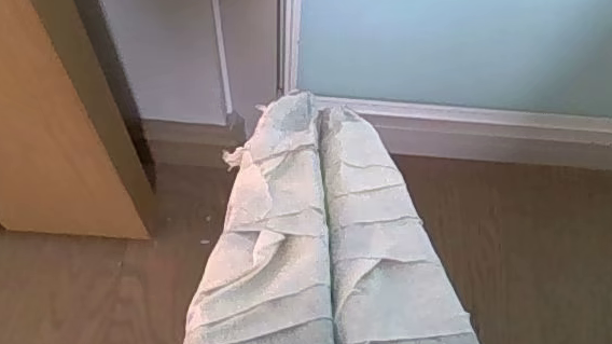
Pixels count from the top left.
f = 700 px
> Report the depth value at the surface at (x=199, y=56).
58.7 cm
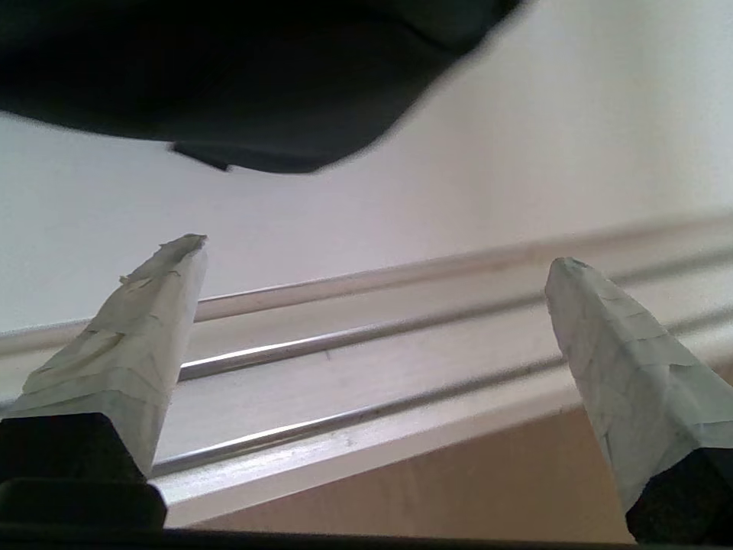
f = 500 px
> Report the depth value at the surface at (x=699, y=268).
36.5 cm
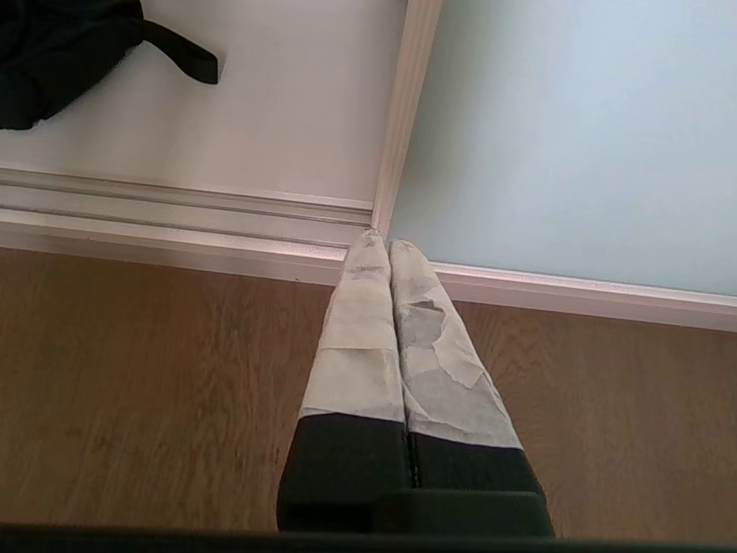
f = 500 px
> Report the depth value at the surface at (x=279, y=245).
70.9 cm
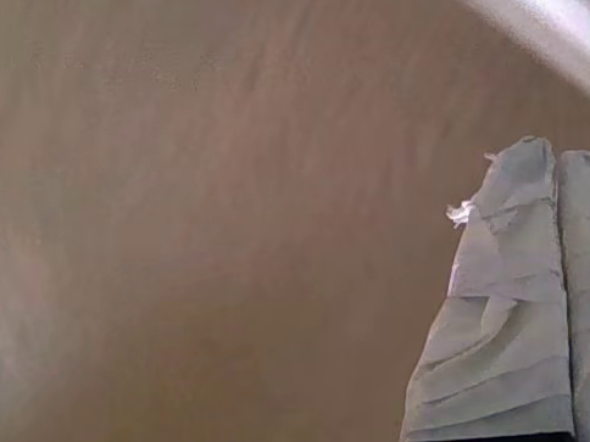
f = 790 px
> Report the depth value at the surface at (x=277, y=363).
49.0 cm
